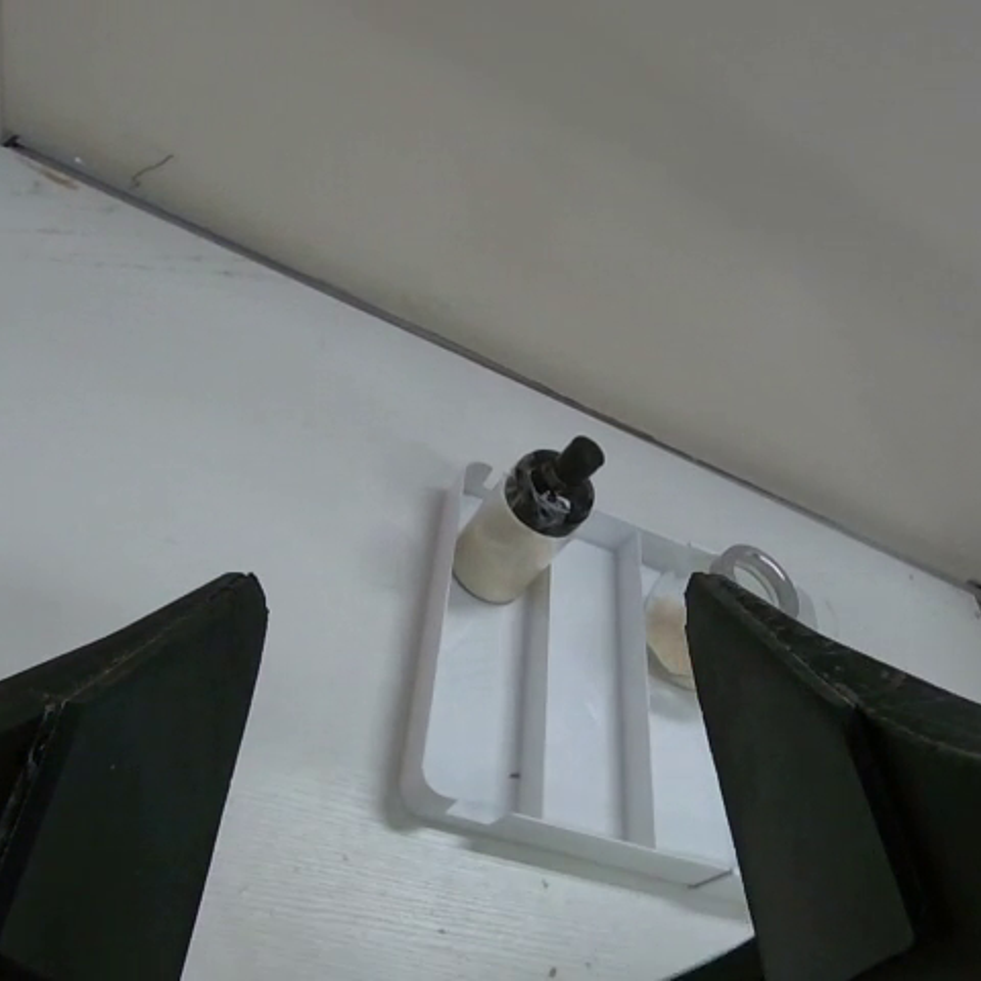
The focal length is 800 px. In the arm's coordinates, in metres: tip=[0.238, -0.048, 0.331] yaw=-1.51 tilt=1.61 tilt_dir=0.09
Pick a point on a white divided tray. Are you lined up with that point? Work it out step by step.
White divided tray: pixel (550, 740)
Going straight down, the gripper lands at: (173, 958)
Gap right in the picture ≈ 0.205 m
Gap up in the picture ≈ 0.150 m
Picture right, in the arm's axes = (cos(yaw), sin(yaw)) = (cos(-1.51), sin(-1.51)) = (0.061, -0.998)
Picture up, in the arm's axes = (-sin(yaw), cos(yaw)) = (0.998, 0.061)
Move = gap right * picture right + gap up * picture up = 0.205 * (0.061, -0.998) + 0.150 * (0.998, 0.061) = (0.162, -0.195) m
New position = tip + move = (0.238, -0.048) + (0.162, -0.195) = (0.400, -0.243) m
Distance to move = sqrt(0.162^2 + (-0.195)^2) = 0.254 m
Lined up (within 0.02 m)? 0.254 >= 0.02, so no
